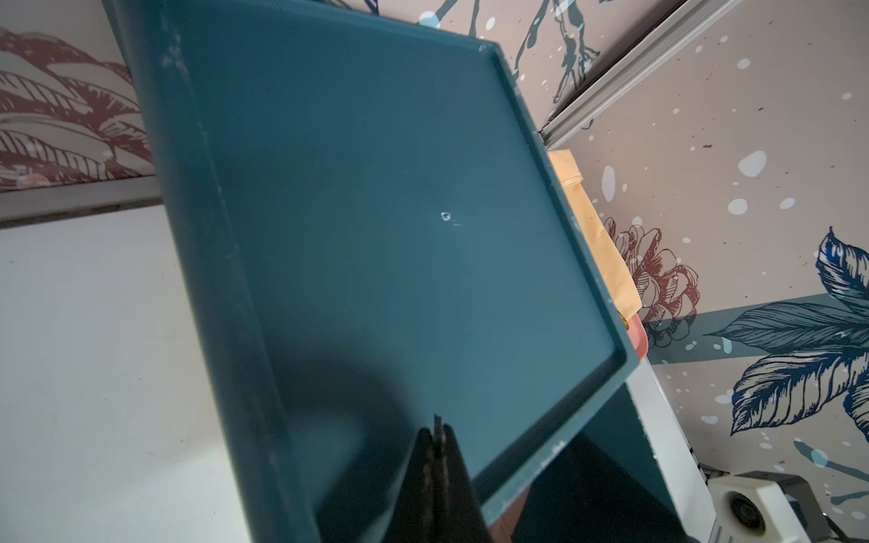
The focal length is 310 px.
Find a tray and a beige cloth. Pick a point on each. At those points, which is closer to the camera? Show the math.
Tray: at (396, 289), depth ≈ 11.2 cm
Beige cloth: at (608, 259), depth ≈ 56.4 cm
Comparison: 11.2 < 56.4
Closer to the camera: tray
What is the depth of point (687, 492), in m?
0.517
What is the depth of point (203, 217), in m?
0.087
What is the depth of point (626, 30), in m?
0.511
